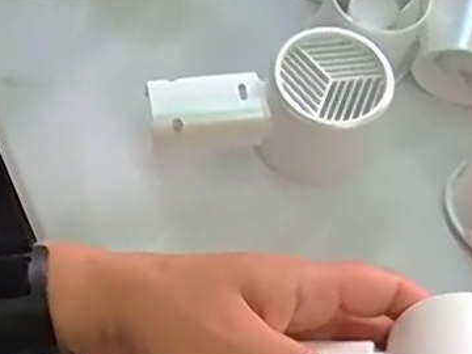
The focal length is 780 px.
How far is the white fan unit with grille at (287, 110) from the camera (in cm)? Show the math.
Edges: (155, 139), (388, 62)
True size ≈ 11.9 cm
Size in pixels = √((388 - 155)² + (139 - 62)²) = 245 px
Depth = focal length · true size / size in pixels = 780 · 11.9 / 245 = 37.9 cm
